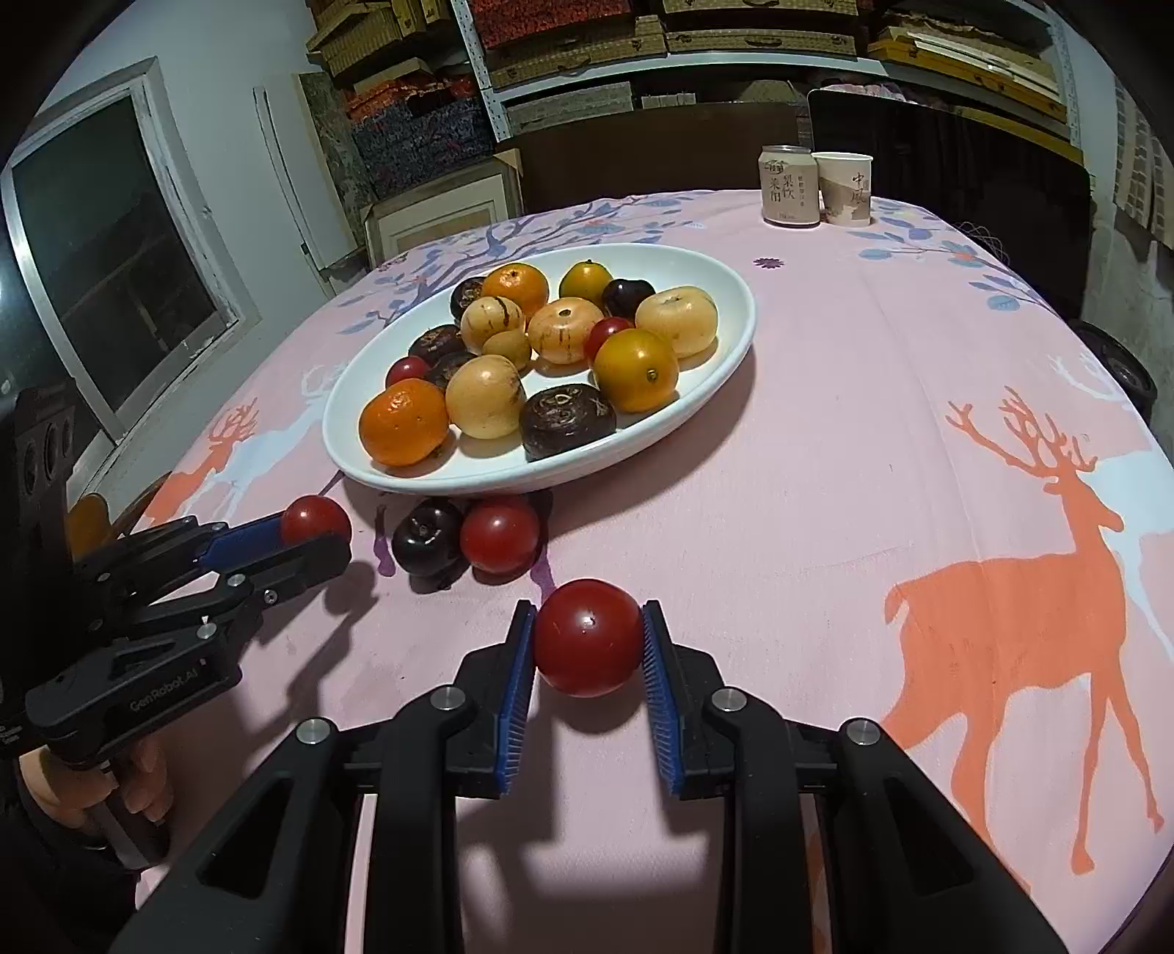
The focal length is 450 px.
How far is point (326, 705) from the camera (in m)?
0.147
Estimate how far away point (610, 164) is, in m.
1.055
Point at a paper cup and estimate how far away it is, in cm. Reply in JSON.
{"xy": [845, 173], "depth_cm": 32.3}
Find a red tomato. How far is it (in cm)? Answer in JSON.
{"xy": [588, 627], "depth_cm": 10.8}
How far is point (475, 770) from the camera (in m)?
0.064
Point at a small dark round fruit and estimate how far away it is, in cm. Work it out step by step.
Pixel: (569, 415)
Edges: (521, 431), (608, 402)
Span in the image = sqrt((608 - 521)^2 + (431 - 402)^2) = 92 px
Physical span ≈ 3.8 cm
Depth = focal length * physical span / span in the image = 450 * 3.8 / 92 = 18.6 cm
